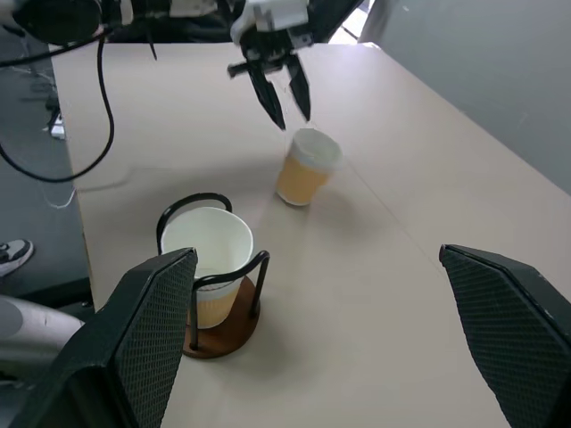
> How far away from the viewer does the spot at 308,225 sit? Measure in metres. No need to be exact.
0.48m.
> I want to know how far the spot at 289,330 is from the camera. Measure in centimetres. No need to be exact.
Close to 37cm.
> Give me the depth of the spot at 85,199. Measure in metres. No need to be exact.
Approximately 0.42m.
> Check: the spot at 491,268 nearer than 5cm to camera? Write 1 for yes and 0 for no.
0
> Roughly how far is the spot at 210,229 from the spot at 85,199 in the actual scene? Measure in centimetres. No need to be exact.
Roughly 21cm.
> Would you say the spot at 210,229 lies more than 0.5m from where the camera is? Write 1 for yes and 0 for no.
0
